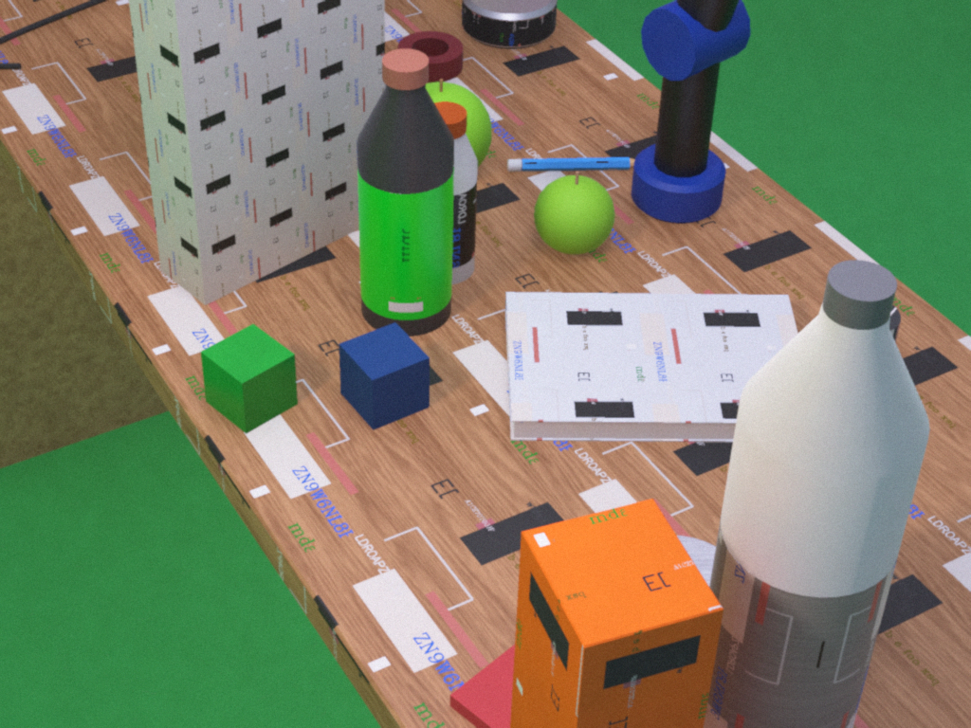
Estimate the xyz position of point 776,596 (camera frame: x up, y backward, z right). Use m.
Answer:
(-0.112, -0.820, 0.140)

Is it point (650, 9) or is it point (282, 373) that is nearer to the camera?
point (282, 373)

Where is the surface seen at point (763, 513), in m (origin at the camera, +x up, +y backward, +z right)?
(-0.070, -0.796, 0.130)

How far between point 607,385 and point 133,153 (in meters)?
0.469

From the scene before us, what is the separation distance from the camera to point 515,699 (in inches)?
34.00

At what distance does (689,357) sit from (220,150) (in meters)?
0.349

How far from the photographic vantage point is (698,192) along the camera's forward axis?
1295mm

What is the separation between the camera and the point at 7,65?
4.795 feet

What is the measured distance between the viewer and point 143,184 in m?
1.338

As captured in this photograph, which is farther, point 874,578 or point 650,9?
point 650,9

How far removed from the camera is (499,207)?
1327mm

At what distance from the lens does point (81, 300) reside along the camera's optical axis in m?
2.086

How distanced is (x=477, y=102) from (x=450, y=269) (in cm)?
18.8

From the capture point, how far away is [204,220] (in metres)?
1.178

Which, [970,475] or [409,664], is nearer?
[409,664]

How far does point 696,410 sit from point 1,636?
44.25 inches

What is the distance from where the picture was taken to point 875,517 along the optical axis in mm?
783
